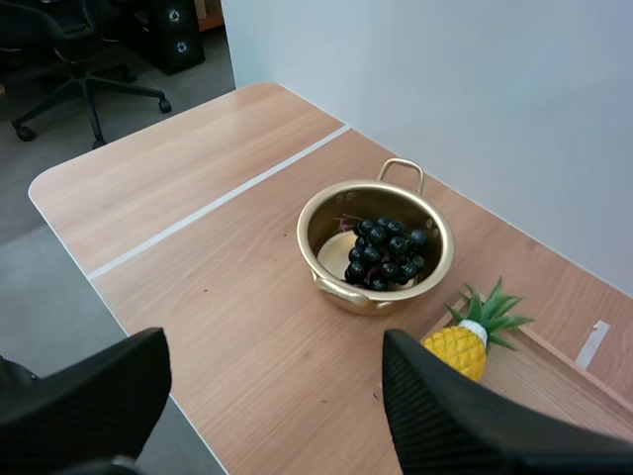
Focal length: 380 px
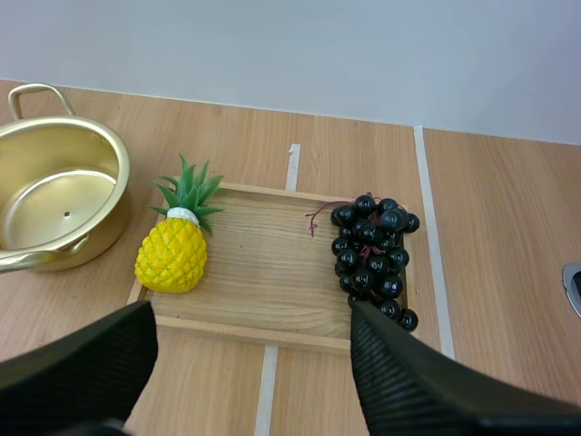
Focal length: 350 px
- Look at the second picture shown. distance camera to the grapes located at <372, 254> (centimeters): 32.6
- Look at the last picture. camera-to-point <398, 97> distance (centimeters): 44.5
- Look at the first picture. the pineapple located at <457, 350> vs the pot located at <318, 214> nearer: pineapple
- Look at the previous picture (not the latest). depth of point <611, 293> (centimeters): 45.4
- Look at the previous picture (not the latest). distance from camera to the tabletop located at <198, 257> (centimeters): 46.3
